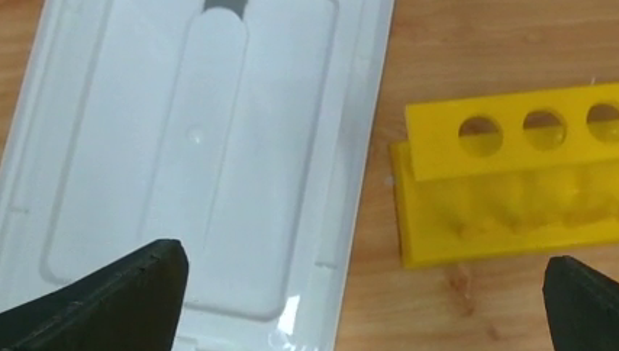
Query: distance from camera to the surface at column 439, row 158 (inches)? Roughly is fine.
Result: ~12 inches
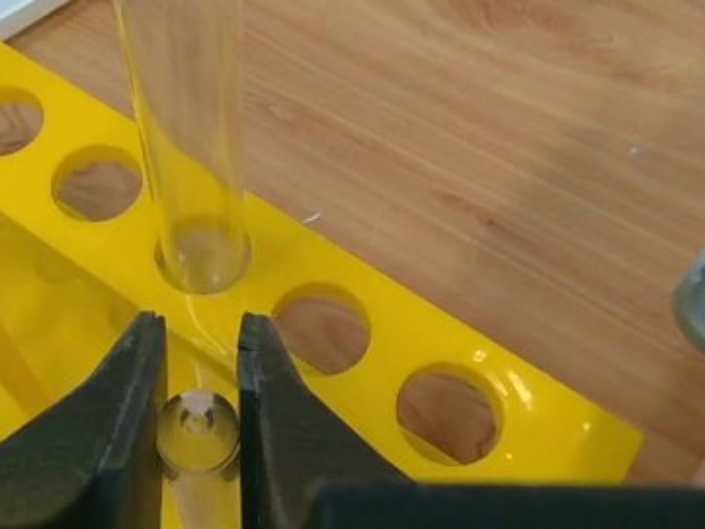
Query: distance from camera to the surface at column 614, row 149 (inches)? Roughly is fine.
Result: ~13 inches
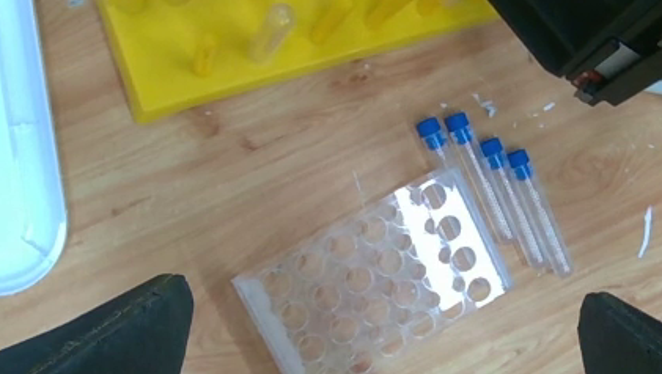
Query: distance from camera to the surface at column 159, row 84 (inches)? Roughly is fine.
Result: ~14 inches
